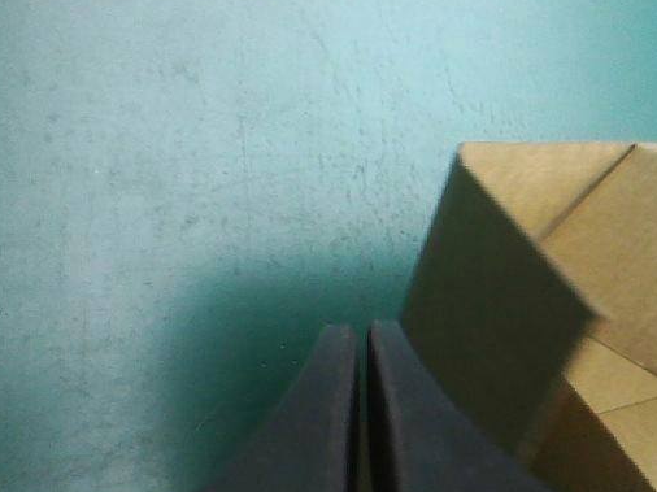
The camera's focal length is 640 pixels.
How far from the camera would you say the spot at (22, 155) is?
approx. 30.2 centimeters

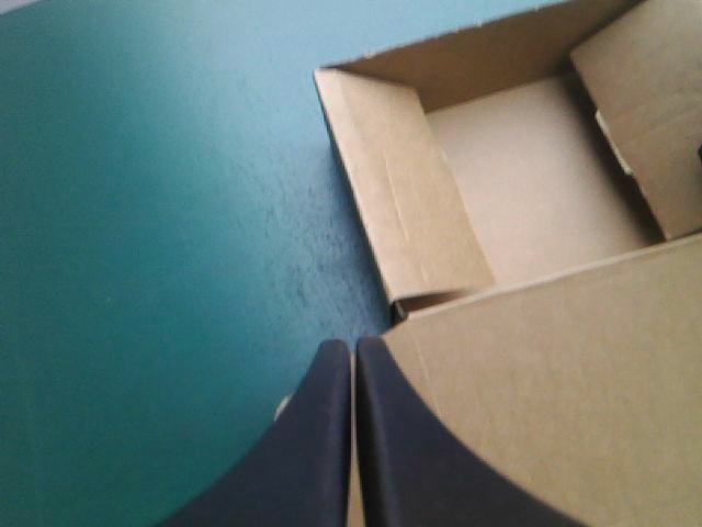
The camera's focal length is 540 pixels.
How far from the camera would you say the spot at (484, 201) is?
approx. 44.8 centimeters

